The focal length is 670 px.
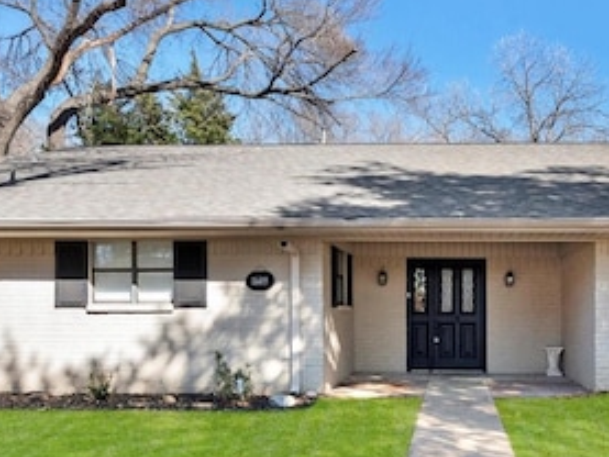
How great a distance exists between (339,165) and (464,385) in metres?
4.37

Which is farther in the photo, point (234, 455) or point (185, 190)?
point (185, 190)

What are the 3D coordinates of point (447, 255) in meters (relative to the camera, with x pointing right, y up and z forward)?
(2.37, -0.45, 11.01)

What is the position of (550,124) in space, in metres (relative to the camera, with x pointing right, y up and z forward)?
(9.51, 4.10, 25.43)

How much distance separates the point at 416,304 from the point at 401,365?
3.49 ft

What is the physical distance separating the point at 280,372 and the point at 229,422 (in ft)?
4.92

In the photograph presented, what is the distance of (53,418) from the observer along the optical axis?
810 centimetres

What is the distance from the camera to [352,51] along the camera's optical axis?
61.8 feet

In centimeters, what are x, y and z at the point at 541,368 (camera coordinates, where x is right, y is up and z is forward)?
(389, -228, 1045)

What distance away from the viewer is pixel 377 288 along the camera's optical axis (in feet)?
37.0

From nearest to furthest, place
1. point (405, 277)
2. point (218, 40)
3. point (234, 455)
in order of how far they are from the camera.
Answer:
point (234, 455) < point (405, 277) < point (218, 40)

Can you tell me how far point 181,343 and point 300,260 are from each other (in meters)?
1.90

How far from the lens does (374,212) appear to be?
854 centimetres

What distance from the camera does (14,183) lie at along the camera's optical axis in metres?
11.3

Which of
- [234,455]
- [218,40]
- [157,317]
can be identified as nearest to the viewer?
[234,455]

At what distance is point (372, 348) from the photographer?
11156mm

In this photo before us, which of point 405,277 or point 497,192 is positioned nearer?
point 497,192

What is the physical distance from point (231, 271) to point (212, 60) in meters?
12.2

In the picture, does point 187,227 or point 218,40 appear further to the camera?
point 218,40

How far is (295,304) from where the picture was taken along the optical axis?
8.97 metres

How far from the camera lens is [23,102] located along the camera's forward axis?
17496 mm

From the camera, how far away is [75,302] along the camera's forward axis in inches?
379

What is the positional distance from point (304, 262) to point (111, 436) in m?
3.20
